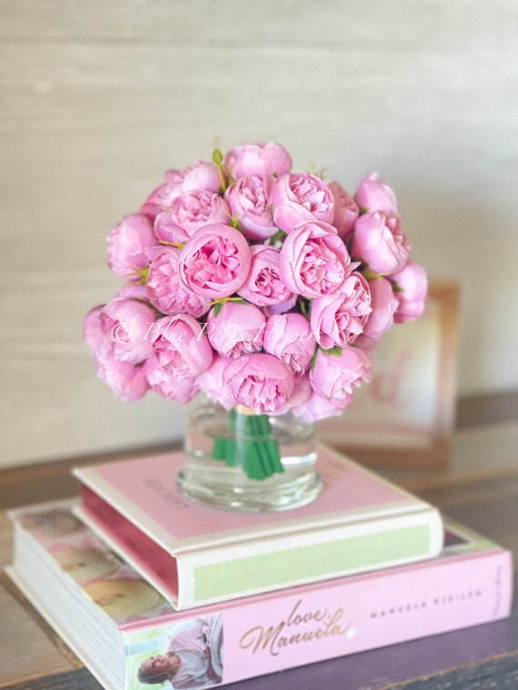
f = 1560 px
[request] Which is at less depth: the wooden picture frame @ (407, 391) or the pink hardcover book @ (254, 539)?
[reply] pink hardcover book
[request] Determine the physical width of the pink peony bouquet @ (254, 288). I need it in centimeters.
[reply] 20.6
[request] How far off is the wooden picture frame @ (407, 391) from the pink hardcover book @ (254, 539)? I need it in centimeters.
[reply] 43.2
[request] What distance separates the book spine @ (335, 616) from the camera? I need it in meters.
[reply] 1.019
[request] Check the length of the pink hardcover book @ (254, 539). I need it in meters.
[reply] 0.242
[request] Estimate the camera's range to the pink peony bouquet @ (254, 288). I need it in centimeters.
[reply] 95.6
